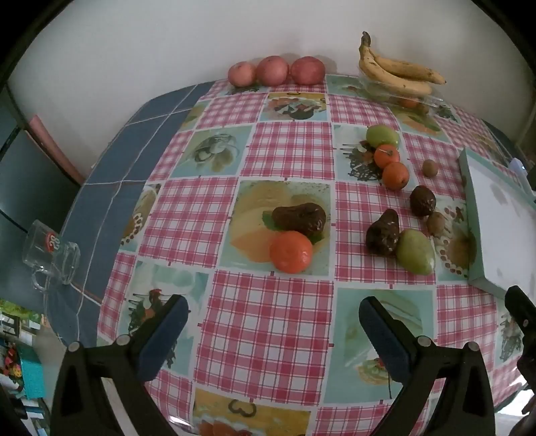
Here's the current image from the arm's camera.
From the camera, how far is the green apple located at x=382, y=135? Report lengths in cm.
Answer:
Around 22.8 cm.
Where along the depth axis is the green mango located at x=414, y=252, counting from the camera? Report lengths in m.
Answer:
Close to 0.159 m.
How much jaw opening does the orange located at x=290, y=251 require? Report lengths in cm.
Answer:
About 4.0 cm, judging by the image.
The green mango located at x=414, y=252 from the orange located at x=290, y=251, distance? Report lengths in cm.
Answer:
12.0 cm or so.
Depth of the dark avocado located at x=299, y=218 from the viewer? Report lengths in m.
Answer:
I'd estimate 0.196 m.
